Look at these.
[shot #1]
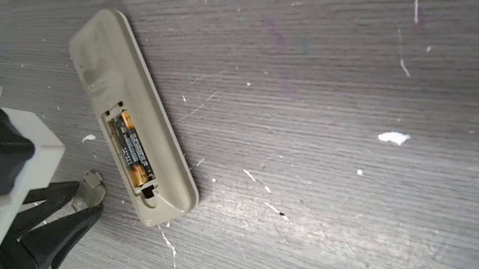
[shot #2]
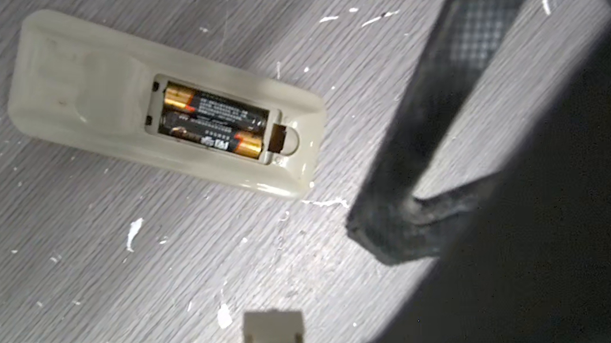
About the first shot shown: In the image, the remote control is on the left.
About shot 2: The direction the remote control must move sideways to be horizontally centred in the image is right.
